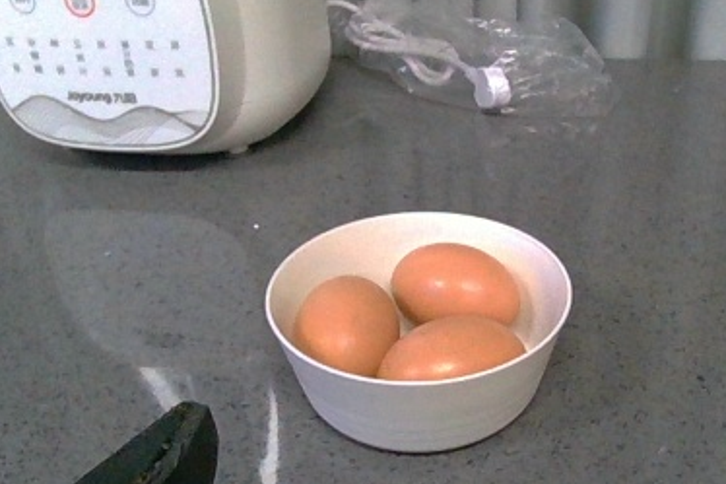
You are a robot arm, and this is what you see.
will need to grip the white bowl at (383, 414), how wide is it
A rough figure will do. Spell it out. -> eleven centimetres
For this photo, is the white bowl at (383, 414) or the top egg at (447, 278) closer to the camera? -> the white bowl
